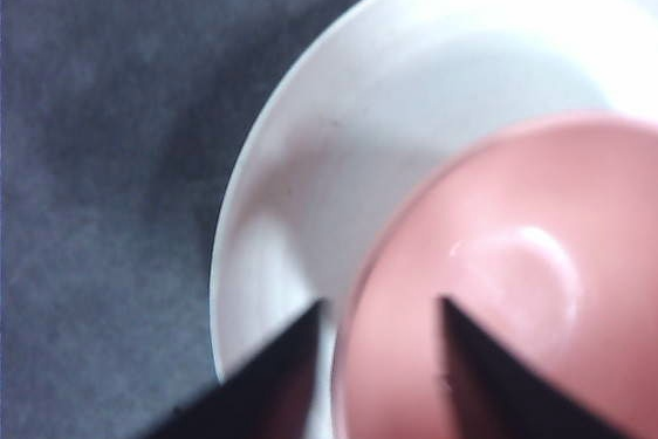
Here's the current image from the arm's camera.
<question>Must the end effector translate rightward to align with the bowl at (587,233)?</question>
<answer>yes</answer>
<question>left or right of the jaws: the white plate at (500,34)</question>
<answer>right</answer>
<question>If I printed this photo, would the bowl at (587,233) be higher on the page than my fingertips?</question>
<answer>yes</answer>
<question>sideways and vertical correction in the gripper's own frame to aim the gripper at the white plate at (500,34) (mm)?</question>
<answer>right by 37 mm / up by 56 mm</answer>
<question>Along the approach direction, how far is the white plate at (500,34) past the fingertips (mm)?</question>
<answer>76 mm</answer>
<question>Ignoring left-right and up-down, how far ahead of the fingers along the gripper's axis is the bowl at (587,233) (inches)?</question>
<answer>1.9 in</answer>
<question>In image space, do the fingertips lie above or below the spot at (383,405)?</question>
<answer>above</answer>
